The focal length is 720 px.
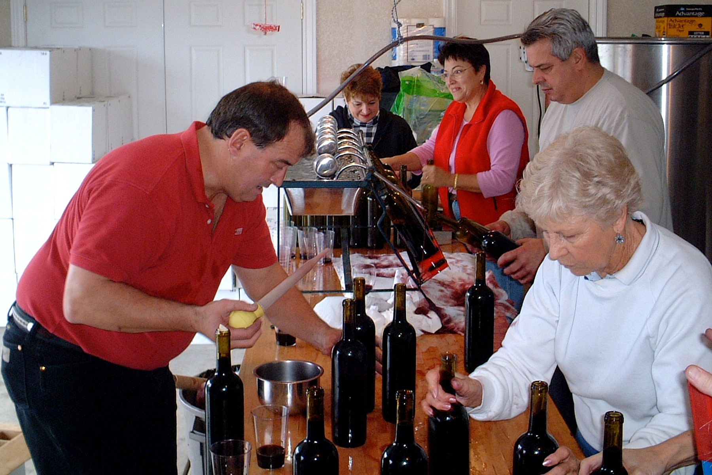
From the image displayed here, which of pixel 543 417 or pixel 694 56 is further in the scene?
pixel 694 56

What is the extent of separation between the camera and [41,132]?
4.91 meters

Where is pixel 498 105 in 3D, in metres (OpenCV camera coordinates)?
(0.65, -0.61, 3.32)

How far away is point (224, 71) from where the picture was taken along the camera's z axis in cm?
563

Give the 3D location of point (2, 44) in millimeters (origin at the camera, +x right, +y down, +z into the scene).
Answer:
(-2708, -1476, 5516)

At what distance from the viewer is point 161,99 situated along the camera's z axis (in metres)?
5.65

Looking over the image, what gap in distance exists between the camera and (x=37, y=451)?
1.81m

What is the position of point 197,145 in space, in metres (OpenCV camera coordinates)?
(-0.38, -0.22, 1.72)

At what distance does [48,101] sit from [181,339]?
3595 mm

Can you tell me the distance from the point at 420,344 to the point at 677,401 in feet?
2.55

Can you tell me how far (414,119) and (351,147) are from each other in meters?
2.54

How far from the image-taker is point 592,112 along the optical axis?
2.61m

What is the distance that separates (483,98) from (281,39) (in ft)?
8.69

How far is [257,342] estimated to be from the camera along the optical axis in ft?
6.87

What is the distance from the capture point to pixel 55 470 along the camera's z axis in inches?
70.5

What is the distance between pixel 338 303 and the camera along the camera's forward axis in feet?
7.12

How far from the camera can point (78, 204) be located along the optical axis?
164cm

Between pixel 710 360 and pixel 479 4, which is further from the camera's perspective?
pixel 479 4

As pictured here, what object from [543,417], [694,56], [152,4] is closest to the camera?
[543,417]

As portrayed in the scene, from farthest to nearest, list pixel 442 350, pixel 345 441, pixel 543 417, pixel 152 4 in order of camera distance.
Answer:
pixel 152 4 → pixel 442 350 → pixel 345 441 → pixel 543 417

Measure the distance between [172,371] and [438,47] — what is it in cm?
301

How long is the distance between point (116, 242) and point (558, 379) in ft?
5.12

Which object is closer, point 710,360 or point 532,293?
point 710,360
